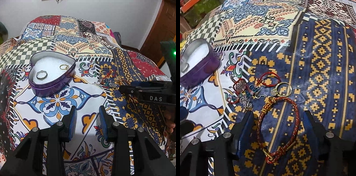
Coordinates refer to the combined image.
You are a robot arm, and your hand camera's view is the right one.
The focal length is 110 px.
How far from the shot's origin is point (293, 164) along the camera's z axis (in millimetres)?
93

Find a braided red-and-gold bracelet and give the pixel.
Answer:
[278, 127]

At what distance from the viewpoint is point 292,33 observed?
137mm

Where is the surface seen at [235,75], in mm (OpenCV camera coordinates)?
(-51, -18, 167)

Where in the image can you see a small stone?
[283, 89]

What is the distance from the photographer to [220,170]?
4.6 centimetres

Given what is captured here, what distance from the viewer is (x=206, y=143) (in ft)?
0.23

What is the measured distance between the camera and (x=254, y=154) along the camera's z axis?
0.359 ft

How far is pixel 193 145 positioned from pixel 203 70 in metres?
0.14

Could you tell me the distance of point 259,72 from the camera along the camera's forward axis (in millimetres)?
154

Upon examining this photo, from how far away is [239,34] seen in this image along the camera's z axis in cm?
17.1

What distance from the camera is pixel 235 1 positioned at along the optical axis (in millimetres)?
403

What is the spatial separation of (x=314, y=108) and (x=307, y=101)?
0.035ft

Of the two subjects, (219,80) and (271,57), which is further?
(219,80)

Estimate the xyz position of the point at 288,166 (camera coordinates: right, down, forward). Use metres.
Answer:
(0.019, 0.082, 0.095)

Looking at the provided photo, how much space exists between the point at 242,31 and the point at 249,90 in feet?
0.34

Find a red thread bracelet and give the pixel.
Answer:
(268,78)

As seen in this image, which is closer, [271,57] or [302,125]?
[302,125]

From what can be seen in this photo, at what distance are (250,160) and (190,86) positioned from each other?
162 mm

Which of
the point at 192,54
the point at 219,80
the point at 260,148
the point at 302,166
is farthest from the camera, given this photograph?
the point at 192,54
